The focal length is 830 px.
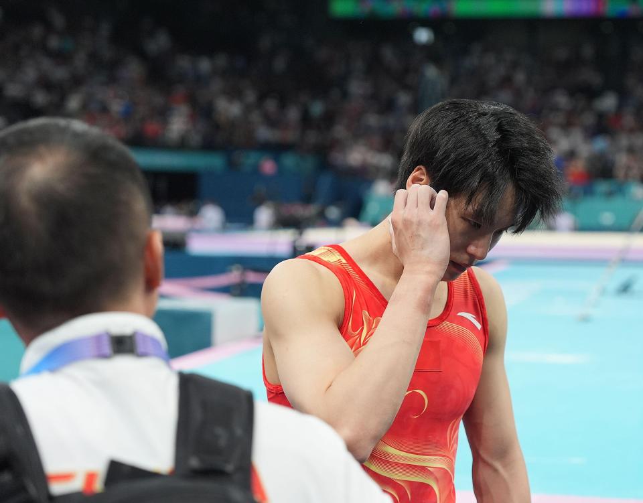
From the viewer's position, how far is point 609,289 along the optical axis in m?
11.1

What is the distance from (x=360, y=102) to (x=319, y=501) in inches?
1001

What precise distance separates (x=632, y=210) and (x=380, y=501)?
18464mm

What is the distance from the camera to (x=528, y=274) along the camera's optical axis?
12.9 metres

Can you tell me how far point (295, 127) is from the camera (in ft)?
79.6

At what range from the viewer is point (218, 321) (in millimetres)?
6641

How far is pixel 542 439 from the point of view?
445cm

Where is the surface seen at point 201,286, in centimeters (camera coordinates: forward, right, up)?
(990, -143, -43)

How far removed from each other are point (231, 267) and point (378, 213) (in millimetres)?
9509

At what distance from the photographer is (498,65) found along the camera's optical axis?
2725 cm

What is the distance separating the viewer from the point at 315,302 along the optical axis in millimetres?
1607

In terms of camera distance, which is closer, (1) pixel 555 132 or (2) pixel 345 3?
(1) pixel 555 132

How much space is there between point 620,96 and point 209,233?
15968mm

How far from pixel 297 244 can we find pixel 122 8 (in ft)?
68.9

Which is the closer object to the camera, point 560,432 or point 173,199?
point 560,432

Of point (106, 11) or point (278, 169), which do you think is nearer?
point (278, 169)

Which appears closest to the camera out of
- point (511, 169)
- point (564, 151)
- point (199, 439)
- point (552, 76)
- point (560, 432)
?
point (199, 439)

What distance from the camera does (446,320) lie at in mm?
1807

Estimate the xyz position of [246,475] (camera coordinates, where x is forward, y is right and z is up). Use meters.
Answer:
(0.80, -0.07, -0.22)

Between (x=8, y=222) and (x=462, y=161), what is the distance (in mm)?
1039

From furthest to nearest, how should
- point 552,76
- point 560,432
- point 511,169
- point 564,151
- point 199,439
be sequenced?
1. point 552,76
2. point 564,151
3. point 560,432
4. point 511,169
5. point 199,439

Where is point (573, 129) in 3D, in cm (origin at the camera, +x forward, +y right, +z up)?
(2284, 698, 337)

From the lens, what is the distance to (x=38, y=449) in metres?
0.78
